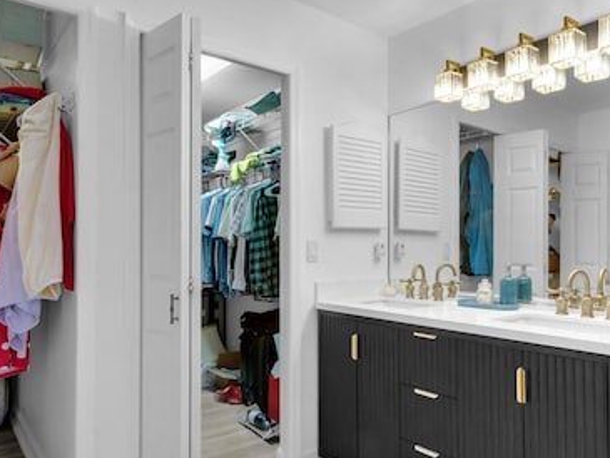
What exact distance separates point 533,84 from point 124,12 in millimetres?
1868

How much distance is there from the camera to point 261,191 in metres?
3.47

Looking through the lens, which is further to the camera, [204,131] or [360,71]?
[204,131]

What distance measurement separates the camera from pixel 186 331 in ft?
6.66

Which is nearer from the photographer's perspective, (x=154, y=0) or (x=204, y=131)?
(x=154, y=0)

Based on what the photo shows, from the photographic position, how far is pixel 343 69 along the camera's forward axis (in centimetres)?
307

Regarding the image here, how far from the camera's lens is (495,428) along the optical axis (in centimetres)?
190

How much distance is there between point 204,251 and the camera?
4183 millimetres

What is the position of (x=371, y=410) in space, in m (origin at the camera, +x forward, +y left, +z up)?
(2.49, -0.33, -0.89)

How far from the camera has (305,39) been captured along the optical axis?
2910 millimetres

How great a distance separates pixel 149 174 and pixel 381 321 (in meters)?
1.23

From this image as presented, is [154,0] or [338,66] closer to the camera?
[154,0]

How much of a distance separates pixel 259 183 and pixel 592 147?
86.3 inches

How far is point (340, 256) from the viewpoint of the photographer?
297 centimetres

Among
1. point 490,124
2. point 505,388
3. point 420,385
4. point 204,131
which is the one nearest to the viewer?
point 505,388

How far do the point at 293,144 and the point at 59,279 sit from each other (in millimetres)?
1309

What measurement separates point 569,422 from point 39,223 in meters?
2.06

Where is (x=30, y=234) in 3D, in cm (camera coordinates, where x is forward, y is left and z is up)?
(212, 106, -3)

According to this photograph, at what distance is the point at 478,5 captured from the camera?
272 centimetres

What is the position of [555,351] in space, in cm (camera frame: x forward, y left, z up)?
(170, -85, -42)

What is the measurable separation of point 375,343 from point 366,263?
0.69 m

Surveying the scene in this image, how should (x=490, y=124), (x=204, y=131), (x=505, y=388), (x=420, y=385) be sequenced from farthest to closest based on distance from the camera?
1. (x=204, y=131)
2. (x=490, y=124)
3. (x=420, y=385)
4. (x=505, y=388)

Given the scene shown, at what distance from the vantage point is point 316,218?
2.89 meters
